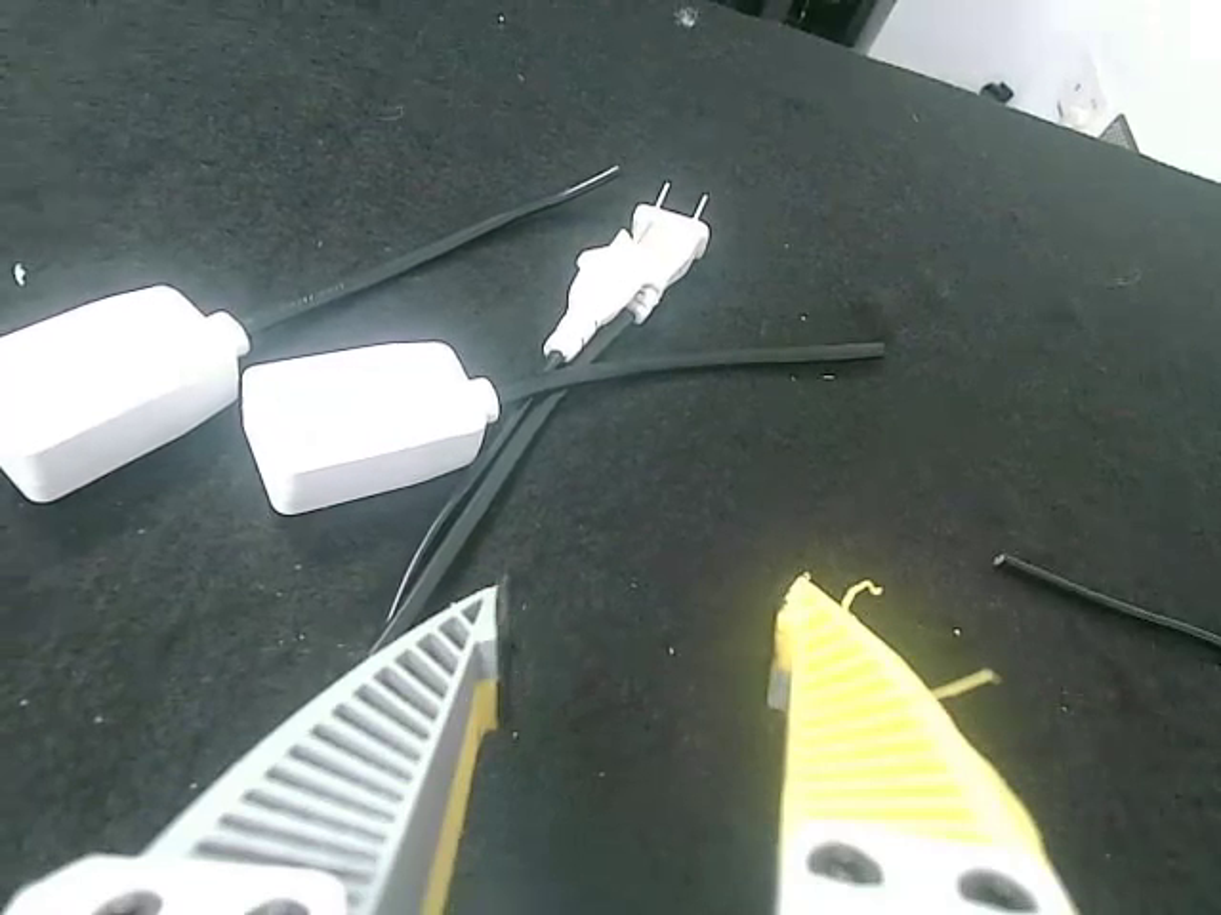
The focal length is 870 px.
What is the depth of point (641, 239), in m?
0.261
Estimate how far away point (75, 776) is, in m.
0.157
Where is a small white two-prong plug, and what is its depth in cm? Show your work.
Position in the image: (630, 267)
Opposite edges: (587, 250), (651, 314)
Span in pixels = sqrt((651 - 587)^2 + (314 - 250)^2) = 91 px
Physical span ≈ 2.6 cm
Depth = focal length * physical span / span in pixels = 870 * 2.6 / 91 = 24.9 cm
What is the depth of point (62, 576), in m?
0.175
